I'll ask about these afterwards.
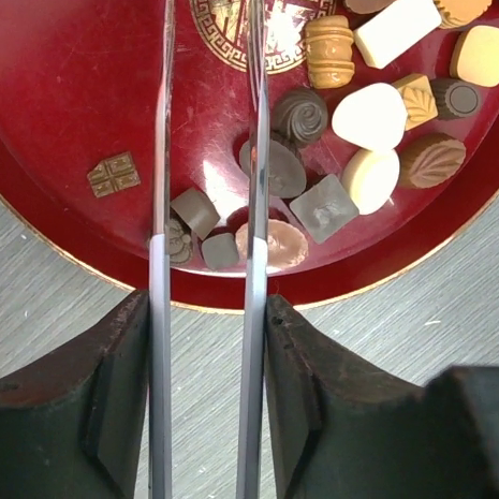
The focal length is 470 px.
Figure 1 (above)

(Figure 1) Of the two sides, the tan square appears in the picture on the right.
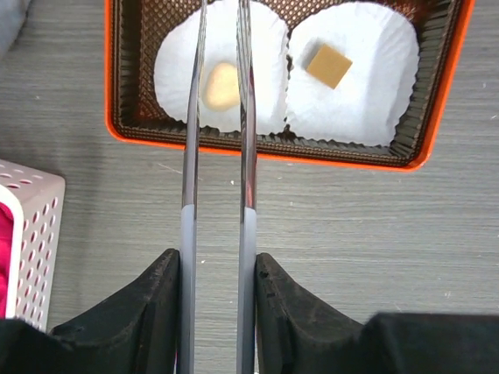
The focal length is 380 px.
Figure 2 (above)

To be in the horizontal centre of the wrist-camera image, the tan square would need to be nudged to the left.
